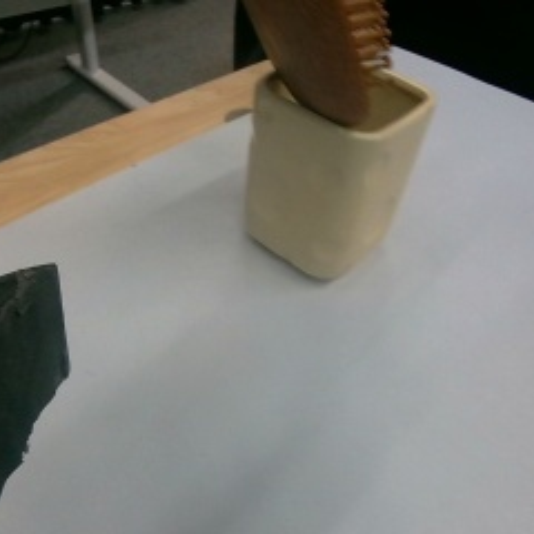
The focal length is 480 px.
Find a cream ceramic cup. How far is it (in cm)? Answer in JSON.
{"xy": [328, 170], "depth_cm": 24.9}
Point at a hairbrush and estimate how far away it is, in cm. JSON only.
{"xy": [321, 36], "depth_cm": 19.2}
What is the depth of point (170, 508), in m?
0.210
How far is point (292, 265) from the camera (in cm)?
32.0
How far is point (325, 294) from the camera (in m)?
0.304
